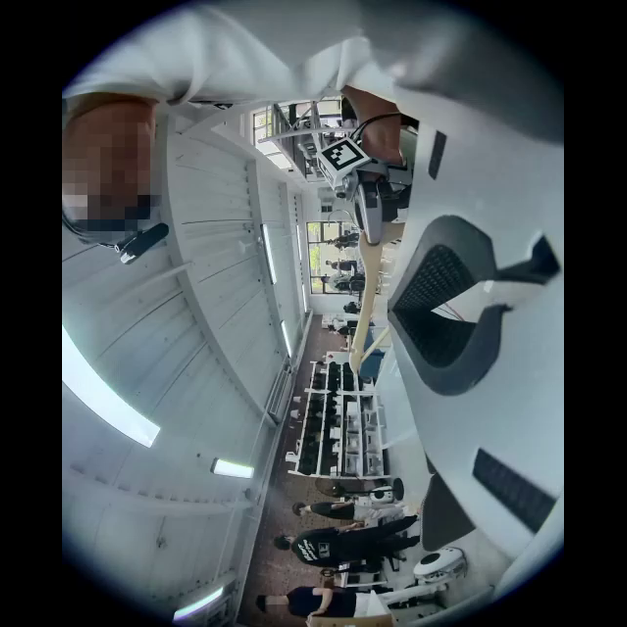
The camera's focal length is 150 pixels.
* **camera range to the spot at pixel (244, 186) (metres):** 2.17
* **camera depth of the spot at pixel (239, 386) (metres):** 2.24
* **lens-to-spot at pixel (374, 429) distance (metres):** 2.72
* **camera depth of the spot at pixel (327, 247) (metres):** 5.16
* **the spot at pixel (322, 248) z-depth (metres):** 5.18
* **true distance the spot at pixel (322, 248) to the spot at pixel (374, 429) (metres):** 5.72
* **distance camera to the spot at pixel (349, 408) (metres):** 3.18
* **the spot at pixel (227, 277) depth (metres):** 2.13
